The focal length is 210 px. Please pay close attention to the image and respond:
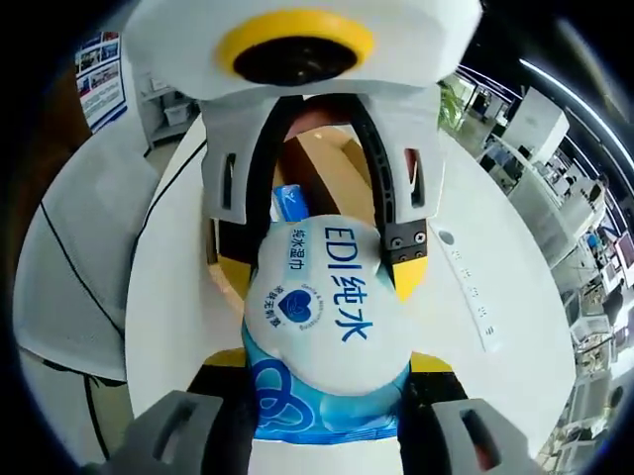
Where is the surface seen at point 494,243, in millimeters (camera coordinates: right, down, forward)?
(448, -30, 428)

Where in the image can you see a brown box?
[332,174]

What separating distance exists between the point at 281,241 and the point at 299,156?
0.904ft

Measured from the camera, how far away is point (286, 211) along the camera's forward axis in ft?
0.876

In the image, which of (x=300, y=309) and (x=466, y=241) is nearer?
(x=300, y=309)

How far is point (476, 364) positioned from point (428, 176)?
1.152 ft

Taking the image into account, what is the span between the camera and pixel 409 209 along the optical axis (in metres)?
0.084

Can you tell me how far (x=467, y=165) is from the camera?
2.205ft

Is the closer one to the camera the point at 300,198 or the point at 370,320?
the point at 370,320

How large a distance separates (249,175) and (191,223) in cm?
29.5

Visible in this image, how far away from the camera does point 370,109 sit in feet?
0.198

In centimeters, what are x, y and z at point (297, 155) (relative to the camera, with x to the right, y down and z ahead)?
(-5.3, -17.6, 33.9)

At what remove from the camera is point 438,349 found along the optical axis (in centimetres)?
25.9

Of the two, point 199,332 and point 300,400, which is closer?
point 300,400

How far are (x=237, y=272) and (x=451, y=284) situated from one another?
35.2 cm

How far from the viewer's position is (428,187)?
79 millimetres

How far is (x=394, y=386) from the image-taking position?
0.070 meters

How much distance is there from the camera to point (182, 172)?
36.2cm
